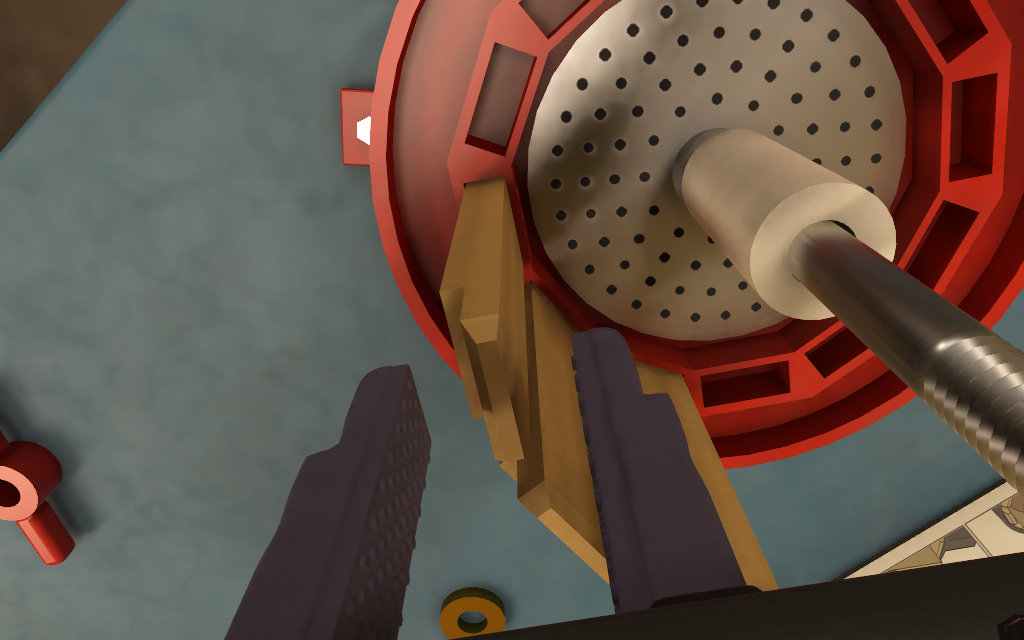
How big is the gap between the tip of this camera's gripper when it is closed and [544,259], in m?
0.147

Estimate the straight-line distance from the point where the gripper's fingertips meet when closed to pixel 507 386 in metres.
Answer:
0.006

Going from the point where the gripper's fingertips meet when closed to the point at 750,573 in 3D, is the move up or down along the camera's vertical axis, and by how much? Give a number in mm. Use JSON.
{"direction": "down", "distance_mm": 51}

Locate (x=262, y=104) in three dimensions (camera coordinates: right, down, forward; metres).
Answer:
(-0.107, -0.092, 0.313)

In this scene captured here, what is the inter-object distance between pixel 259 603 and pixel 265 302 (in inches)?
10.84

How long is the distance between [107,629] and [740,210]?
0.439 m

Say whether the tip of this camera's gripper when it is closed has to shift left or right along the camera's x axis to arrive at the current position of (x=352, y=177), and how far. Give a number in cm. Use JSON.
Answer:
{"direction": "left", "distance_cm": 6.8}

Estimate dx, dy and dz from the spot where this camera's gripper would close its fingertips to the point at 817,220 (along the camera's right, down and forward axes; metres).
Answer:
(0.078, -0.039, 0.027)

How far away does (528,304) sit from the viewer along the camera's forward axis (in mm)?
260

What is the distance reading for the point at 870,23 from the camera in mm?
258

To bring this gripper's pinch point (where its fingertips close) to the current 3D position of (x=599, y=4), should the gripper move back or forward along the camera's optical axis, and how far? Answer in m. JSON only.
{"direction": "forward", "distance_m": 0.085}

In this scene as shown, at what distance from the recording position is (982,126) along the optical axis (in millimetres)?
260

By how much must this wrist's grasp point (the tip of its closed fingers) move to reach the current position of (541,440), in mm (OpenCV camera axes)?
(10, 15, 25)

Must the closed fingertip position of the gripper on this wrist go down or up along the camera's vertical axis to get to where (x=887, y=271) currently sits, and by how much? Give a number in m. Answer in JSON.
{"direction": "up", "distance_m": 0.024}

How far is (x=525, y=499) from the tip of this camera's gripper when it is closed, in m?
0.028

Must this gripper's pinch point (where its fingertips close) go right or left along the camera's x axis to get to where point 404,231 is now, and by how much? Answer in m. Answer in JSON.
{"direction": "left", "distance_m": 0.040}

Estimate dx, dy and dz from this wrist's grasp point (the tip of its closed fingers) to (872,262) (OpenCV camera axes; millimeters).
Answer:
(78, -26, 0)

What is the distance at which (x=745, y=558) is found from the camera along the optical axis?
19.3 cm

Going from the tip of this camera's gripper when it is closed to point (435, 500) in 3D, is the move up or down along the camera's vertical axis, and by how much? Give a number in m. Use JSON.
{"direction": "down", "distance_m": 0.083}

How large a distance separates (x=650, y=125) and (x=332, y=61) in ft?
0.448
